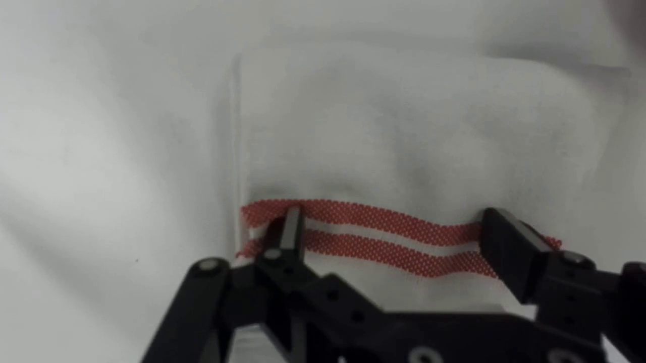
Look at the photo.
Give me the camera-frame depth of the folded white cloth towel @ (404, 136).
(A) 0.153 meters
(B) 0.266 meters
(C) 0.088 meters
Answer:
(A)
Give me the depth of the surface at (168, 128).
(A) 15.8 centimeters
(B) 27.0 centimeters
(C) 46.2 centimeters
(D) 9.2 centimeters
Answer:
(A)
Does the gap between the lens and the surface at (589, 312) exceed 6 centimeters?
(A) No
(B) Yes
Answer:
(B)
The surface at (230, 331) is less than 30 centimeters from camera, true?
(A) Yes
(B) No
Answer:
(A)
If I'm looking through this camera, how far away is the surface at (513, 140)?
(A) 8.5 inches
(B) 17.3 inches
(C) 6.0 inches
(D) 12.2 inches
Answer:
(C)
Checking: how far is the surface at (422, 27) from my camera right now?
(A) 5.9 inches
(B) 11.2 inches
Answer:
(A)
